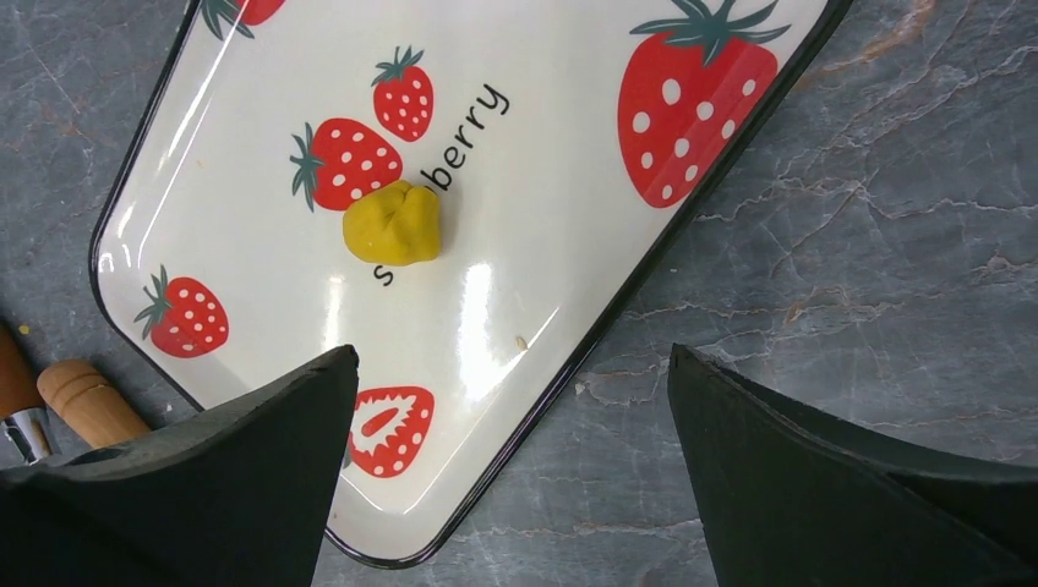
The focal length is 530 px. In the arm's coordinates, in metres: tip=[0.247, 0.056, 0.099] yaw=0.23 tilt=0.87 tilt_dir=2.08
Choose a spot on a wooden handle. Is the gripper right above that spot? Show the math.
Wooden handle: pixel (81, 396)
Going straight down, the gripper lands at: (574, 323)
Error right in the picture ≈ -0.289 m
Error up in the picture ≈ -0.051 m
Picture right, in the arm's axes = (cos(yaw), sin(yaw)) = (cos(0.23), sin(0.23)) = (0.974, 0.228)
Picture up, in the arm's axes = (-sin(yaw), cos(yaw)) = (-0.228, 0.974)
Move = error right * picture right + error up * picture up = -0.289 * (0.974, 0.228) + (-0.051) * (-0.228, 0.974) = (-0.270, -0.116) m
Target = tip + move = (0.247, 0.056) + (-0.270, -0.116) = (-0.023, -0.060) m
Distance to move = sqrt((-0.270)^2 + (-0.116)^2) = 0.294 m
Lined up (within 0.02 m)? 0.294 >= 0.02, so no
